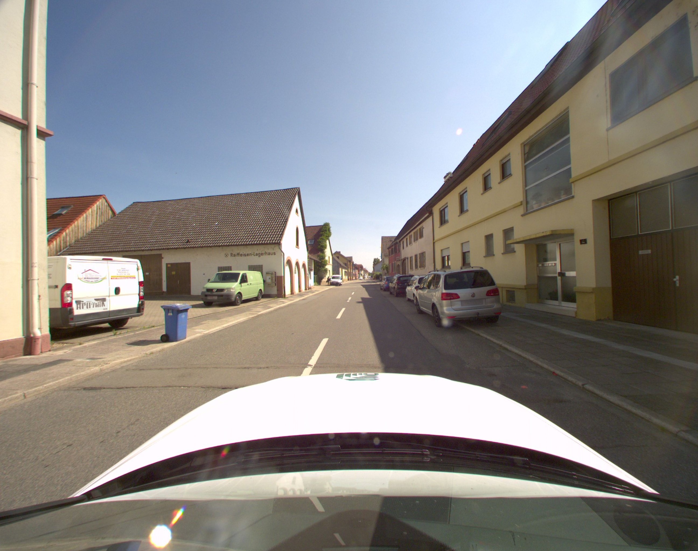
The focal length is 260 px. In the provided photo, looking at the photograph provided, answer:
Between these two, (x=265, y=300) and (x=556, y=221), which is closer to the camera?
(x=556, y=221)

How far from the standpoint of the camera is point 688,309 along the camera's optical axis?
534 cm

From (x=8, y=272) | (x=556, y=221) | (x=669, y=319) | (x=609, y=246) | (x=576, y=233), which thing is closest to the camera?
(x=8, y=272)

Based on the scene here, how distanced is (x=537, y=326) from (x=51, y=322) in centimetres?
1112

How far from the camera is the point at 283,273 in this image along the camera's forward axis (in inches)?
771

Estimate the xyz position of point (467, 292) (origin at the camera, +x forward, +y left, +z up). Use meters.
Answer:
(6.96, -3.04, -0.49)

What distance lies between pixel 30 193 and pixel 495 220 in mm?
14359

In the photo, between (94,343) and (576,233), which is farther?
(576,233)

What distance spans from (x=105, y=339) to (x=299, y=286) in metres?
19.8

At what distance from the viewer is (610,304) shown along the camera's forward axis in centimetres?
696

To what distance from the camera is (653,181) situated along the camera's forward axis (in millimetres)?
5615

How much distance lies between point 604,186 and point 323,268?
1539 inches

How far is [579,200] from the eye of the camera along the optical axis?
734cm

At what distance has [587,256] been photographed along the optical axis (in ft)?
23.6

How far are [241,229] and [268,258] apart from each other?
3.63m

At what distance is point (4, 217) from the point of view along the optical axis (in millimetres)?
4884

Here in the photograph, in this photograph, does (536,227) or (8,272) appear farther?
(536,227)

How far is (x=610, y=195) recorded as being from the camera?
6626 millimetres

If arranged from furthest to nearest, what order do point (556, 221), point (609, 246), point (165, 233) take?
point (165, 233), point (556, 221), point (609, 246)

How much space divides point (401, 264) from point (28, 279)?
107ft

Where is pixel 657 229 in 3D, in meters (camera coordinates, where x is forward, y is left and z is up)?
(5.91, -6.86, 0.98)

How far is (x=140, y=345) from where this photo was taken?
631cm

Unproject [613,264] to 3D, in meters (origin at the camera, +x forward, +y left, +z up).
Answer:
(6.85, -6.81, 0.24)
